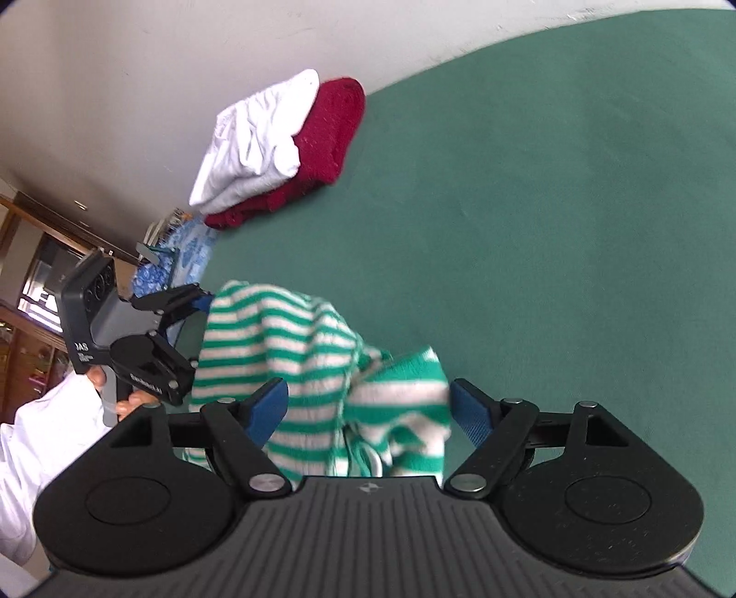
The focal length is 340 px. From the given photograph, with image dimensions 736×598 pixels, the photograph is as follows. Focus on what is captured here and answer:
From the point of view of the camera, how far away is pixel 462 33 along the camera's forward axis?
10.87 inches

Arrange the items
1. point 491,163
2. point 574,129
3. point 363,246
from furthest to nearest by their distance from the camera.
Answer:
1. point 363,246
2. point 491,163
3. point 574,129

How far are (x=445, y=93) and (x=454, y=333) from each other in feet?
0.80

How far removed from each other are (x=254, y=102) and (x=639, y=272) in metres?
0.40

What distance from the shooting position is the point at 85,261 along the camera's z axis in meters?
0.24

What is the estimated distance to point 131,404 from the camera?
0.28m

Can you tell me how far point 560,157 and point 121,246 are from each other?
6.454 feet

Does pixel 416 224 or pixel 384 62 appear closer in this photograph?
pixel 416 224

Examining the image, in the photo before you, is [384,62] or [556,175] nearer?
[556,175]

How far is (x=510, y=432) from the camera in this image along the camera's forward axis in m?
0.07

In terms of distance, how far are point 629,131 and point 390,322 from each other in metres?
0.20

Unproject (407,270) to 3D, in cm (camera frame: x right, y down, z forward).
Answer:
(2.7, -1.9, 23.1)

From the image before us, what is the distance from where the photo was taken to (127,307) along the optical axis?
279 mm

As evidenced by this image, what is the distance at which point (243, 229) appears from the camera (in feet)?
1.55

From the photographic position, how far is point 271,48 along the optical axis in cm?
35.2

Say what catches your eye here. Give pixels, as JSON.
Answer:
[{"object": "striped garment", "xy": [298, 350]}]

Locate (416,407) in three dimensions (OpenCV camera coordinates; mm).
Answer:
(22, 49, 147)

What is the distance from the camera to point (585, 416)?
7.3 centimetres
